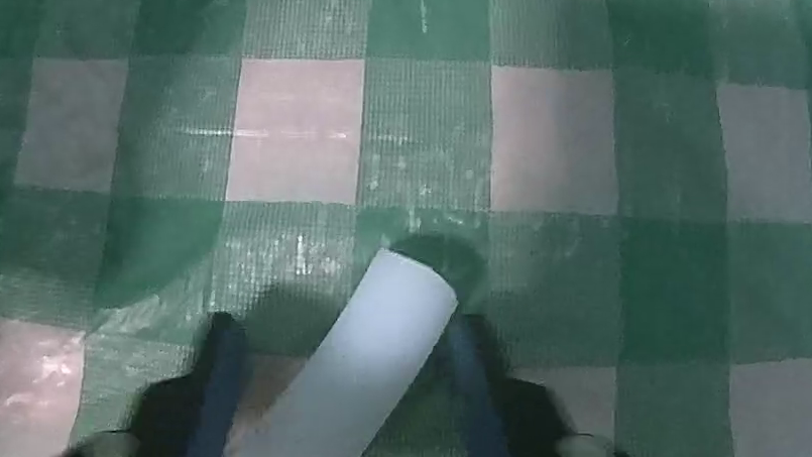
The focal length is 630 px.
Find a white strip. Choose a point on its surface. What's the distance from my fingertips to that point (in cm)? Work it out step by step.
Where the fingertips would meet: at (346, 348), depth ≈ 12.9 cm
White strip: at (320, 427), depth ≈ 11.2 cm
Ahead = object depth - fingertip depth = 11.2 - 12.9 = -1.7 cm
Right of the fingertips ≈ -0.5 cm
Down from the fingertips ≈ 1.1 cm
Straight-line distance = √(ahead² + right² + down²) = √((-1.7)² + (-0.5)² + 1.1²) = 2.1 cm
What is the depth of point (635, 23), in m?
0.142
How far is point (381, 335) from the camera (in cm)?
11.7
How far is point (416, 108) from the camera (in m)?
0.143
